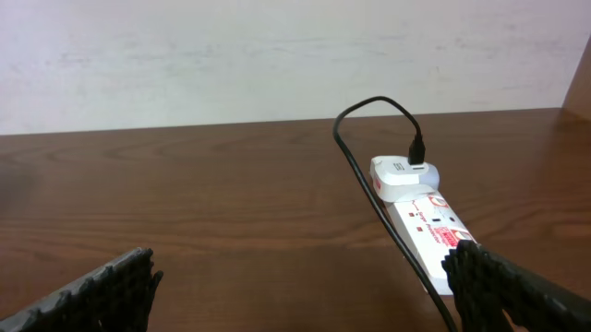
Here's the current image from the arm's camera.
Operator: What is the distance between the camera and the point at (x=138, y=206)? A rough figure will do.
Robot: roughly 40 cm
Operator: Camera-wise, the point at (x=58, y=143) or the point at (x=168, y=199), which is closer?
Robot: the point at (x=168, y=199)
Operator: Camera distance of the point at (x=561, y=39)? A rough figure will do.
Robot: roughly 56 cm
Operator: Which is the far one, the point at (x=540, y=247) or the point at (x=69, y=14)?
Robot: the point at (x=69, y=14)
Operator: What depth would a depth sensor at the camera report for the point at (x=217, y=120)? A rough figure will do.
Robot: roughly 61 cm
